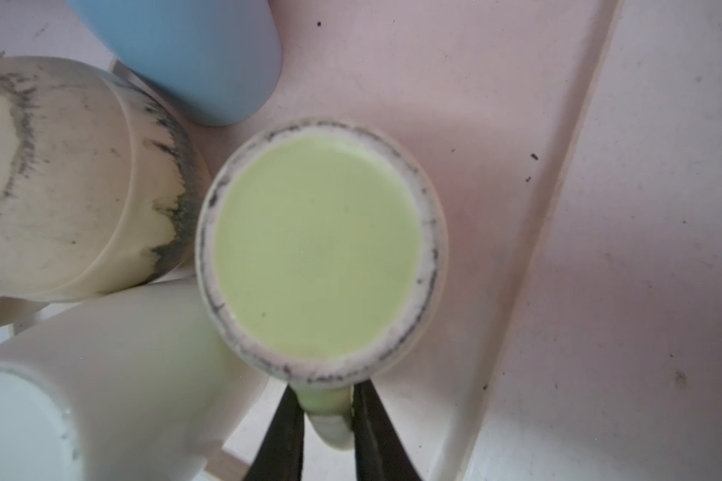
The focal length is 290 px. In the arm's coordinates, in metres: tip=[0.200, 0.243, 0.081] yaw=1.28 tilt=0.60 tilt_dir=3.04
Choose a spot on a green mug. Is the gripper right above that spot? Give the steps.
Green mug: at (318, 245)
Going straight down, the gripper lands at: (321, 388)
Error right in the image ≈ 0.004 m
Error up in the image ≈ 0.042 m
Image right, in the arm's axes = (cos(yaw), sin(yaw)) = (cos(1.28), sin(1.28)) = (0.287, 0.958)
Image up, in the arm's axes = (-sin(yaw), cos(yaw)) = (-0.958, 0.287)
Move = error right * image right + error up * image up = 0.004 * (0.287, 0.958) + 0.042 * (-0.958, 0.287) = (-0.039, 0.016) m
Goal = tip + move = (0.200, 0.243) + (-0.039, 0.016) = (0.161, 0.259) m
Length of the move = sqrt((-0.039)^2 + 0.016^2) = 0.042 m
Lined up (within 0.02 m)? 0.042 >= 0.02, so no
